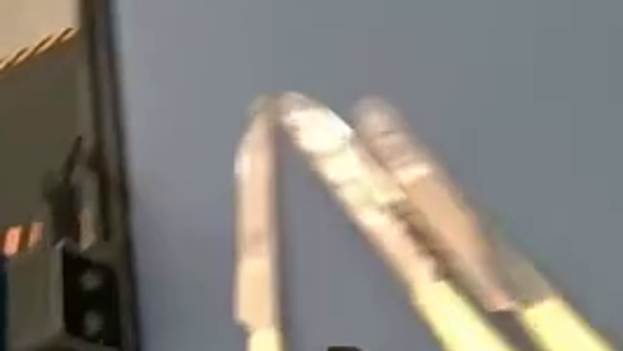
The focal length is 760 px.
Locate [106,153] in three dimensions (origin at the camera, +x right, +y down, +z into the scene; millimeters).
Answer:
(-100, -11, 366)

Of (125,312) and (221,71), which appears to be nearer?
(125,312)

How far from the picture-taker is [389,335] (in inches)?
10.98

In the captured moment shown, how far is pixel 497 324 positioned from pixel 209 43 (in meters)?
0.188

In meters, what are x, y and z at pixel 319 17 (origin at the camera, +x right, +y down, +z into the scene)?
(0.001, -0.068, 0.349)

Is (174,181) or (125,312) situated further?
(174,181)

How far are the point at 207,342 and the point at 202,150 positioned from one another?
8.9 cm

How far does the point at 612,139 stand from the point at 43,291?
0.675ft

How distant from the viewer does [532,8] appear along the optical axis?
31.1cm

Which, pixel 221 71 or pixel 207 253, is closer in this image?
pixel 207 253

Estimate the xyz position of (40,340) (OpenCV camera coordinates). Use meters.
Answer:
(-0.100, 0.061, 0.267)

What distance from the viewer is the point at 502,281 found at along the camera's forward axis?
269mm

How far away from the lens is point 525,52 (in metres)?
0.304

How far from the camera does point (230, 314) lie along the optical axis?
1.007 ft

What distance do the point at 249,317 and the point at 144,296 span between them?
0.056 metres

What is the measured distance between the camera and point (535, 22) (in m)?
0.308

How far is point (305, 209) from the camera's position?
0.312 meters

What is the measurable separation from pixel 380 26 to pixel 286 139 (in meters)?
0.059

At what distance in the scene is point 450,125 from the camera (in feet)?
0.995

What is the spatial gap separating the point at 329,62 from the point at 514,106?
7.9 centimetres

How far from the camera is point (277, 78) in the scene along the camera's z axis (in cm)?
34.4
